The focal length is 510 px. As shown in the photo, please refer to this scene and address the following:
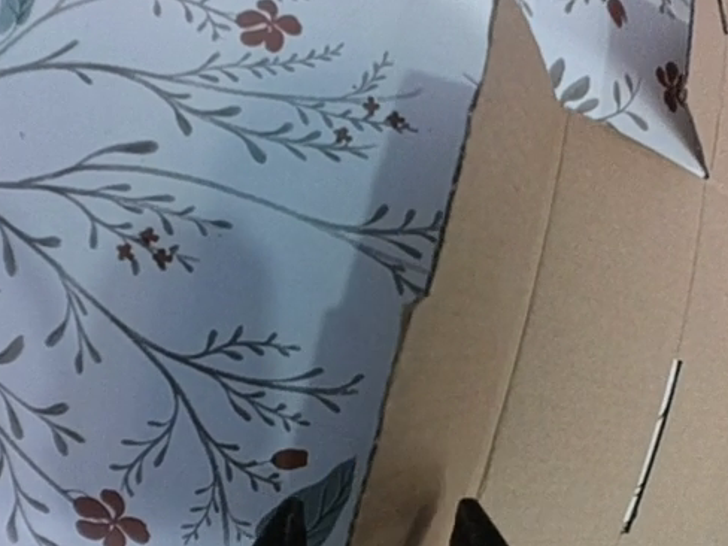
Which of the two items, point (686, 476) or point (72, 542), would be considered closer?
point (72, 542)

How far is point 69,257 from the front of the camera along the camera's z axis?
10.2 cm

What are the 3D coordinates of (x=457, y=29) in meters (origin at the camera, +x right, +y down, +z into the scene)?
(0.024, -0.063, 0.120)

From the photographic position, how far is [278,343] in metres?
0.113

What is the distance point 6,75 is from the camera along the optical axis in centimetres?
9.6

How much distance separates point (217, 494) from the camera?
0.111 metres

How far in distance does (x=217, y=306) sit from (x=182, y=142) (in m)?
0.038

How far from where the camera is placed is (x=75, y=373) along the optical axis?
10.3cm

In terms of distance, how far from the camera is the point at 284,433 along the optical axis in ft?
0.375

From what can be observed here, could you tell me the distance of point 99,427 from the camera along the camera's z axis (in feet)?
0.343

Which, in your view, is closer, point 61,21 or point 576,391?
point 61,21

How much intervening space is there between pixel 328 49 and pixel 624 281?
0.099 m

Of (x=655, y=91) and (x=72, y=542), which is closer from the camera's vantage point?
(x=72, y=542)

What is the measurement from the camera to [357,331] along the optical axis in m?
0.117

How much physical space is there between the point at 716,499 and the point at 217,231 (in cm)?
18.7

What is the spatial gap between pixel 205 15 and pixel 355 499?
0.404 feet

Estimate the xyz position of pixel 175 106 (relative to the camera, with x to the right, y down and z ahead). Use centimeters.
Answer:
(-4.3, -3.8, 10.6)

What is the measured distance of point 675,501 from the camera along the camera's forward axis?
0.135 meters

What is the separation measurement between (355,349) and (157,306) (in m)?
0.046

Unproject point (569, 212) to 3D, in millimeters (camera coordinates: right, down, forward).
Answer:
(53, -15, 124)

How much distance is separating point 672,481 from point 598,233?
87mm
